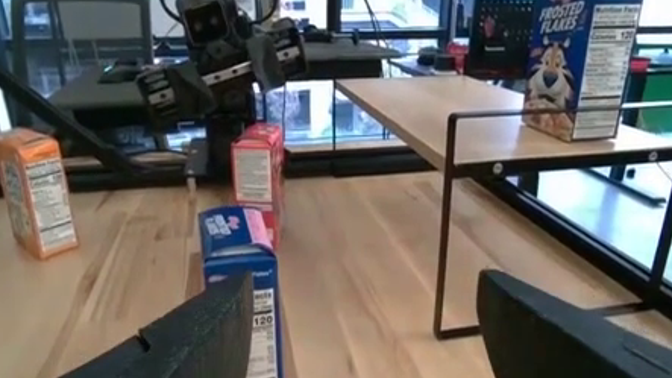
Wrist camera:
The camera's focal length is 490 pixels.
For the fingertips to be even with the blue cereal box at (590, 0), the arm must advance 282 mm.
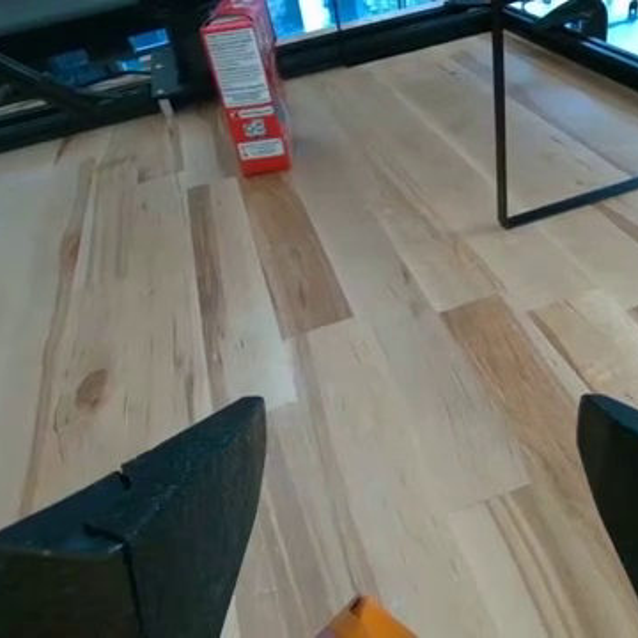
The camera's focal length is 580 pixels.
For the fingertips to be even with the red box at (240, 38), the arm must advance 373 mm.
